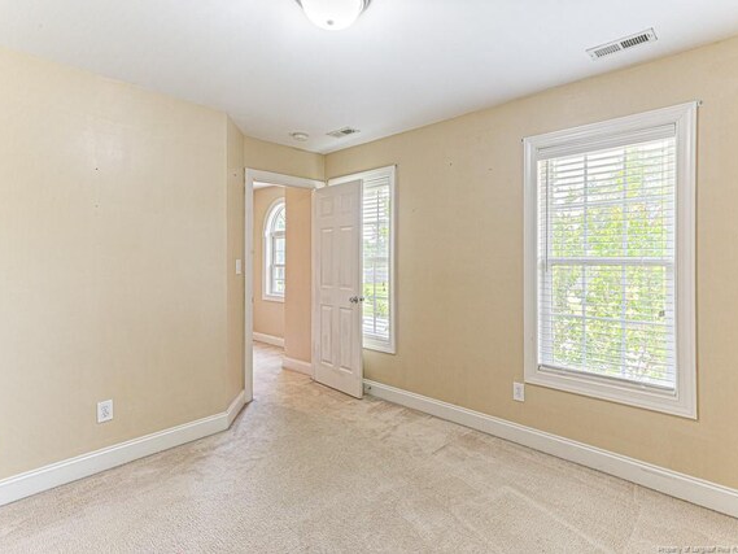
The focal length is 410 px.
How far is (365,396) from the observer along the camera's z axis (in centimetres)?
393

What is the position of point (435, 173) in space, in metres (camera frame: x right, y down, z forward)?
(0.56, -0.87, 3.42)

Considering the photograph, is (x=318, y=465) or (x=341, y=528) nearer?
(x=341, y=528)

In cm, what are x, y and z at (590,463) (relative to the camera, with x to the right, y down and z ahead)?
(139, 117, 251)

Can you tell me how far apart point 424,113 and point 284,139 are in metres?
1.39

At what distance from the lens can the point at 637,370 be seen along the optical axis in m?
2.36

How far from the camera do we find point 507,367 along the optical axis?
2.94 metres

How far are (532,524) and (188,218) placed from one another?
9.38 ft

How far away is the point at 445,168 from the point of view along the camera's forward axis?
3337 millimetres

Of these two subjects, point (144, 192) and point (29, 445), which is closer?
point (29, 445)

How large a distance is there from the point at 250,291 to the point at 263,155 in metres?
1.29

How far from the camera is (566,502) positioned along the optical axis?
2.16m

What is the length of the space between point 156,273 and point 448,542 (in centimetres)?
241

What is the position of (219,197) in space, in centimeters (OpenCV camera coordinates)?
(-114, -60, 316)

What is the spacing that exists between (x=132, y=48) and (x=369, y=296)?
2.62 meters

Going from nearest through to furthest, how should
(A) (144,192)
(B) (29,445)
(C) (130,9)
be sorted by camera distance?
(C) (130,9) → (B) (29,445) → (A) (144,192)

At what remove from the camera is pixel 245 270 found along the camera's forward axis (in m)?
3.69

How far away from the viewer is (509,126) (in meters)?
2.91

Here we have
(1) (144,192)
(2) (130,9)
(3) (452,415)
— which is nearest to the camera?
(2) (130,9)

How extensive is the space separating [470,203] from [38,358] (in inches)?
117

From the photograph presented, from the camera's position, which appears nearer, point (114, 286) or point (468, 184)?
point (114, 286)

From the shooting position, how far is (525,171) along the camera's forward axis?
9.21ft

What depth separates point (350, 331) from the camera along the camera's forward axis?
12.9 feet
